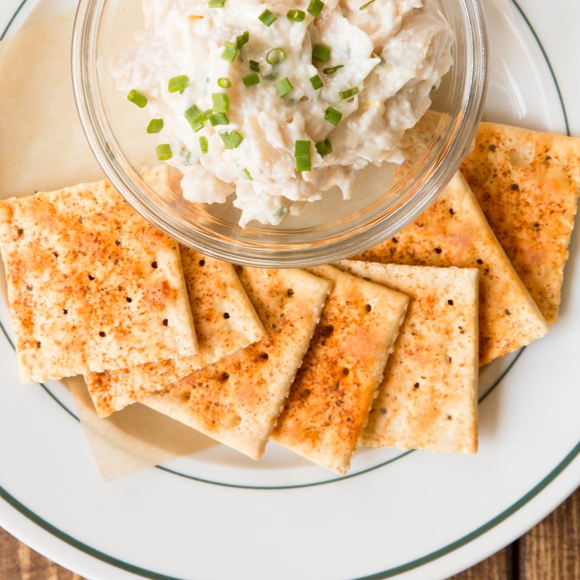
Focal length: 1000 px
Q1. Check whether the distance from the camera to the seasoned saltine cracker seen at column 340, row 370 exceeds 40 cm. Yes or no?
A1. No

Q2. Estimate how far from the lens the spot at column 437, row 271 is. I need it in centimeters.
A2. 26.5 cm

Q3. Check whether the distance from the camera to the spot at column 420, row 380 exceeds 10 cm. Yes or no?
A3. Yes

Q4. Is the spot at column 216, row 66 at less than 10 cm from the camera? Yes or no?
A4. No

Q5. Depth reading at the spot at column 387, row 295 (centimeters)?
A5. 26.4 cm

